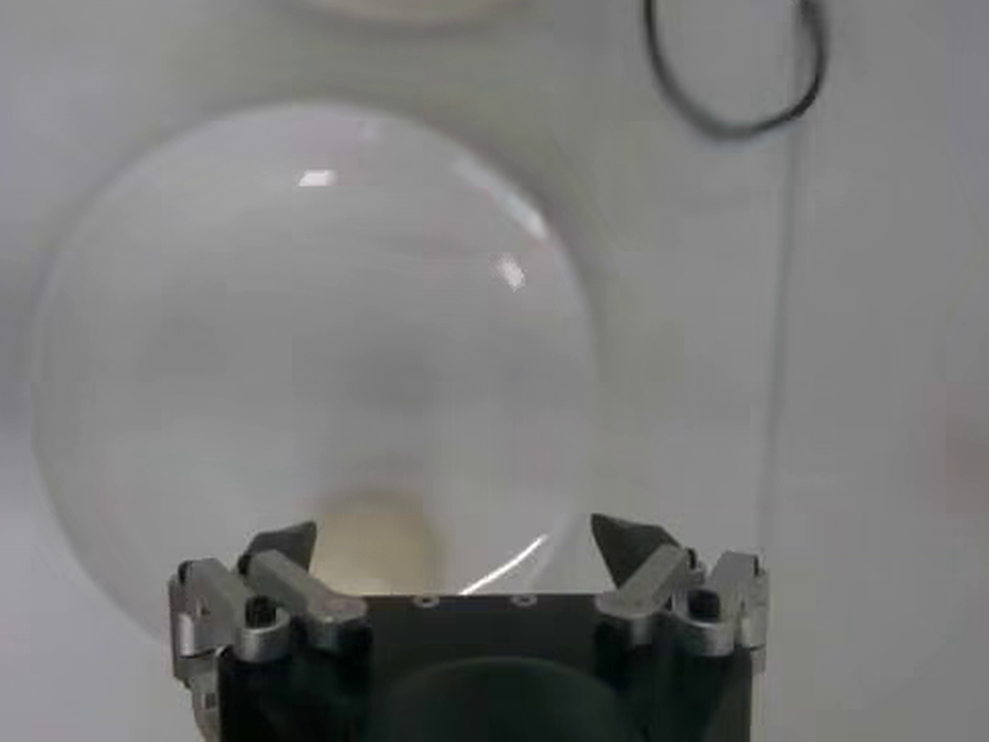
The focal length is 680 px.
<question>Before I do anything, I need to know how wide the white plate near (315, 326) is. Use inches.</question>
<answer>In reality, the white plate near (315, 326) is 12.1 in wide.</answer>
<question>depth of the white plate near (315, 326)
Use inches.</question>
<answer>Along the camera's viewing axis, the white plate near (315, 326) is 15.2 in out.</answer>
